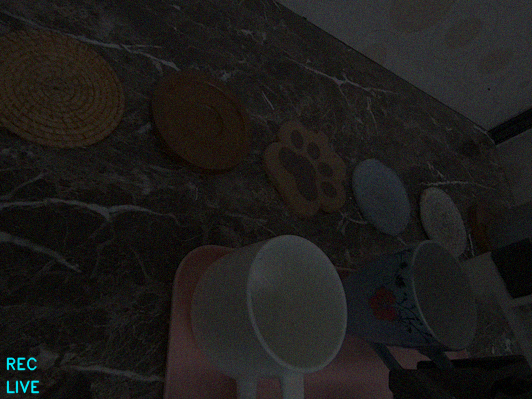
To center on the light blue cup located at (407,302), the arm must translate right.
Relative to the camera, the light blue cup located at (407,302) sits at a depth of 23 centimeters.
